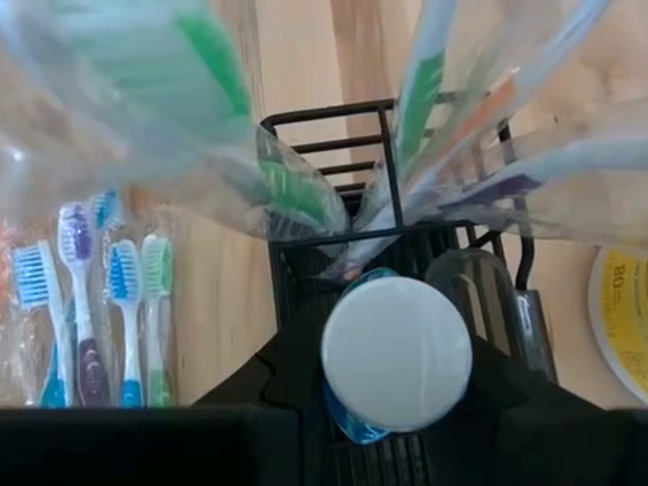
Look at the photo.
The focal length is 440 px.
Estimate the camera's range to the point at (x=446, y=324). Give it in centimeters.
7.1 centimeters
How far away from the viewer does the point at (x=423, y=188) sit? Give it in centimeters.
12.2 centimeters
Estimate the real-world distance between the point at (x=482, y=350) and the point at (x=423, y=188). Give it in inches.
2.2 inches
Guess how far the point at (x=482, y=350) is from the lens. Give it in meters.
0.077 meters
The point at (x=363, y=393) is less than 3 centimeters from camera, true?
No
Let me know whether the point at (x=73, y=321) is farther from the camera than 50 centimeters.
No
